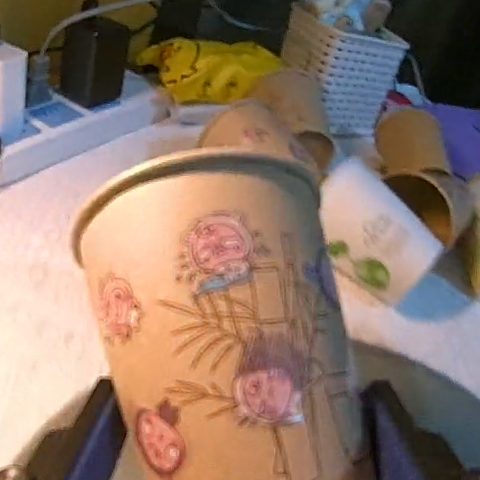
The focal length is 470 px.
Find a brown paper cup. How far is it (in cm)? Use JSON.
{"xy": [203, 257], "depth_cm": 9.5}
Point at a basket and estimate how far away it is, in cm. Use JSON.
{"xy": [355, 68], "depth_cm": 41.5}
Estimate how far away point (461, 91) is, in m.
0.962
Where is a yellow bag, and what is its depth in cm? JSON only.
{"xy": [195, 68], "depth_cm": 37.5}
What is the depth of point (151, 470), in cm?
9.5
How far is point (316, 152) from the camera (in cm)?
36.6
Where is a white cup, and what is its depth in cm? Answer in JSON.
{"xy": [380, 244], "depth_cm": 27.3}
